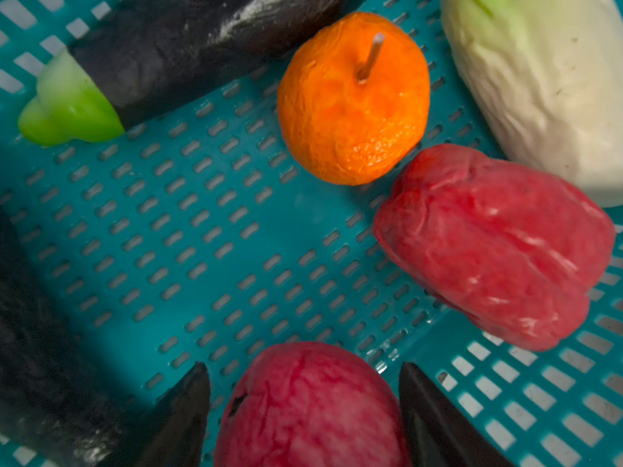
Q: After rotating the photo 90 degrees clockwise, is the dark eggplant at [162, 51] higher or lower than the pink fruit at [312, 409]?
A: higher
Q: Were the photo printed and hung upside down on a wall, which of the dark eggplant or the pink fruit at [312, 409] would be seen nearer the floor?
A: the dark eggplant
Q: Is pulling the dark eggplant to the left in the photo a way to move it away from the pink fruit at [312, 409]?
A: yes
